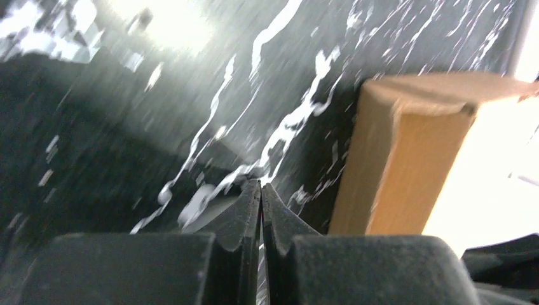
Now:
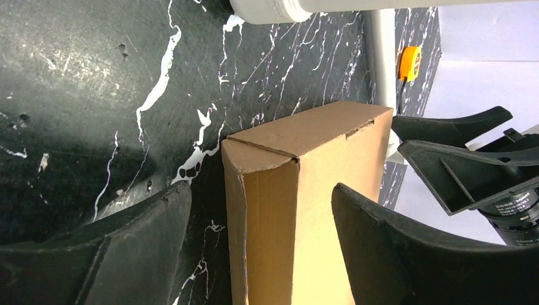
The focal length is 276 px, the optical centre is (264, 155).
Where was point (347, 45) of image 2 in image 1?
[496, 9]
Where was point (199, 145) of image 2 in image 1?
[311, 95]
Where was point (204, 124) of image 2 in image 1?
[321, 72]
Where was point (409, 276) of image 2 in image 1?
on the gripper
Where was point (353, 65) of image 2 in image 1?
[492, 38]
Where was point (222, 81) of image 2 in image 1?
[353, 20]
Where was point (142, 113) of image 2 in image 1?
[261, 42]
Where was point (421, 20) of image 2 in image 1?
out of view
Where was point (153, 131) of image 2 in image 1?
[268, 68]
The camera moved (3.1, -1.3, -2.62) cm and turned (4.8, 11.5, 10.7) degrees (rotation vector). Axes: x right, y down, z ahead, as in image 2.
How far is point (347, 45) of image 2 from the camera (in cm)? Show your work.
In image 1: (496, 9)
Lens distortion: small
Corrected for the turn = (496, 9) rotated by (-4.8, -11.5, -10.7) degrees = (385, 23)
Disparity in x = 385 - 347 = 38 px
Pixels from centre = 385 - 264 = 121 px
Depth = (focal length × move right - pixels from centre × move ahead) / disparity = (276 × 3.1 - 121 × (-2.62)) / 38 = (855.6 - (-317.02)) / 38 = 1172.62 / 38 = 30.9 cm
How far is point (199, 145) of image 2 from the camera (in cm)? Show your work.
In image 1: (311, 95)
Lens distortion: small
Corrected for the turn = (311, 95) rotated by (-4.8, -11.5, -10.7) degrees = (246, 117)
Disparity in x = 246 - 199 = 47 px
Pixels from centre = 246 - 264 = -18 px
Depth = (focal length × move right - pixels from centre × move ahead) / disparity = (276 × 3.1 - (-18) × (-2.62)) / 47 = (855.6 - 47.16) / 47 = 808.44 / 47 = 17.2 cm
